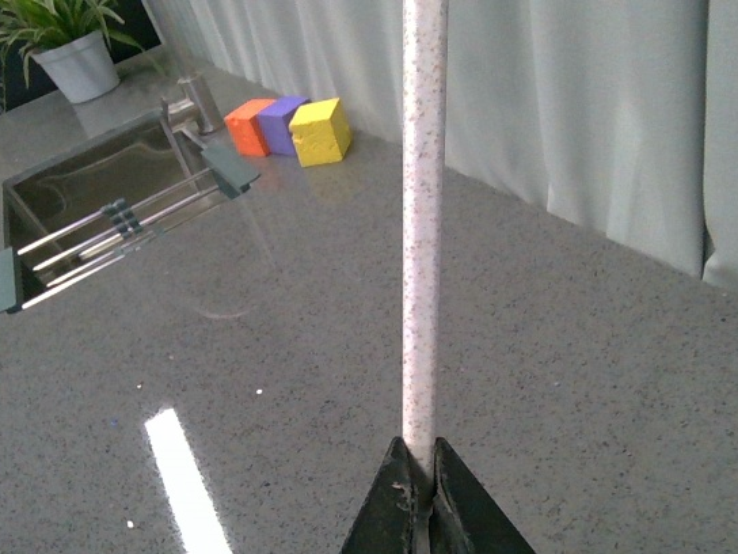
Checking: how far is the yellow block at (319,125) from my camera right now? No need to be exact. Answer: 699 mm
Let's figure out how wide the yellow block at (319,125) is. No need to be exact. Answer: 76 mm
